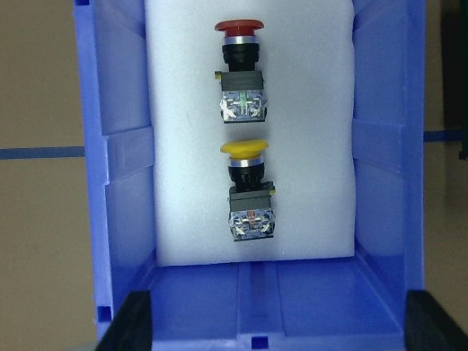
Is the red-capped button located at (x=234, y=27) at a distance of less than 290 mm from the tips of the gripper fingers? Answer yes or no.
yes
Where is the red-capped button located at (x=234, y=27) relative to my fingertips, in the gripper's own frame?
25 mm left / 131 mm up / 166 mm forward
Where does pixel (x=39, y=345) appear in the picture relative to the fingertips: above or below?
below
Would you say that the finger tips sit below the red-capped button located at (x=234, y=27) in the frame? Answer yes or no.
yes
